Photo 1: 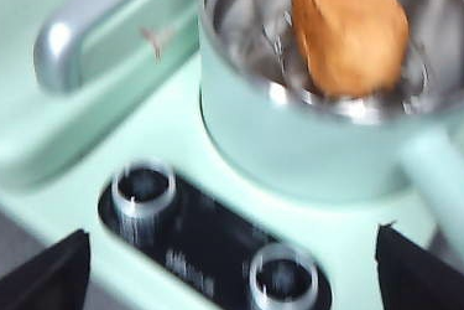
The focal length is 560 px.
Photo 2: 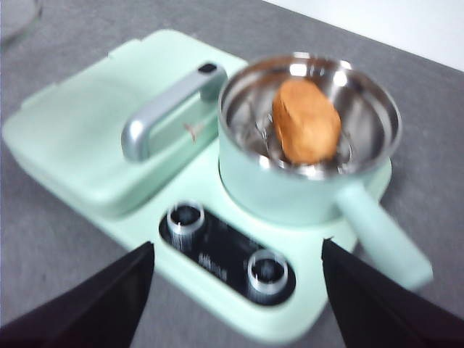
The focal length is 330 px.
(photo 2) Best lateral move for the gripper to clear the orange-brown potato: left.
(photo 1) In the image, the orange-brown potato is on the right.
